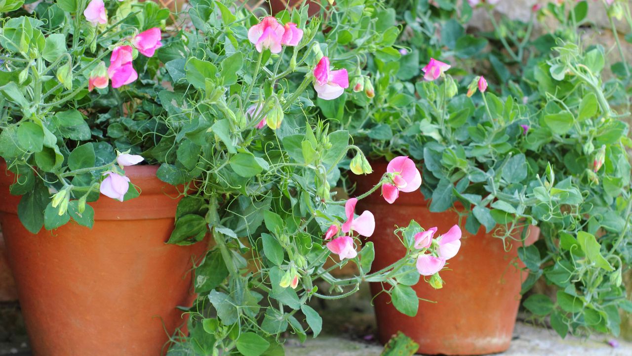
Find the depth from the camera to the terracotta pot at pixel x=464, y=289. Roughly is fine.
102 cm, roughly.
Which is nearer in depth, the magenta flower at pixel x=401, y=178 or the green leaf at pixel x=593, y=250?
Looks like the magenta flower.
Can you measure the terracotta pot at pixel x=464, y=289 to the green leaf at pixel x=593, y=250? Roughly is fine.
It's about 16 cm.
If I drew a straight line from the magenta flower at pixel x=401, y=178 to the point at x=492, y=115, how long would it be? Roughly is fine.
23 cm or so.
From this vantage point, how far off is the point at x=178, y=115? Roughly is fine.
About 83 cm from the camera.
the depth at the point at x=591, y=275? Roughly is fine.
I'd say 95 cm.
